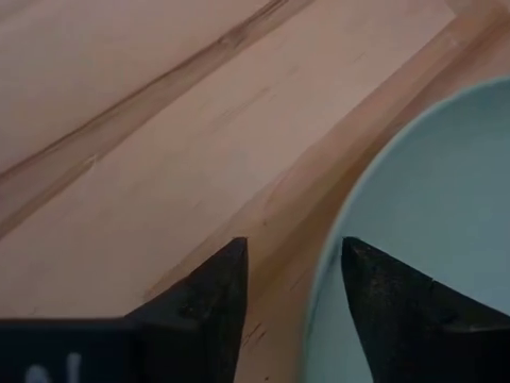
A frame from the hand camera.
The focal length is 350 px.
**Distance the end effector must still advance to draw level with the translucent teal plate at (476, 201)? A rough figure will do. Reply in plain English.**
That'd be 3 cm.

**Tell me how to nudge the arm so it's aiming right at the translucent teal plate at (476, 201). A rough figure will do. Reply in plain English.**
7 cm right and 1 cm up, then it's aligned.

